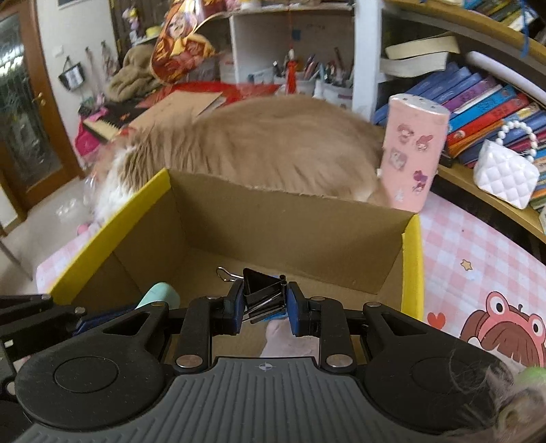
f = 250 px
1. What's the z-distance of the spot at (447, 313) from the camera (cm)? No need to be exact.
22 cm.
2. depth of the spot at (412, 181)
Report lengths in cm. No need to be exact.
30 cm.
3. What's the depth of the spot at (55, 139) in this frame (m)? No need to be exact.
1.66 m.
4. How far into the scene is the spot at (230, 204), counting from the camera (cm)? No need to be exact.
24 cm.
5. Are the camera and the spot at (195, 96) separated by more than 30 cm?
Yes.
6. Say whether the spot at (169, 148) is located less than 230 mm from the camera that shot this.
No.
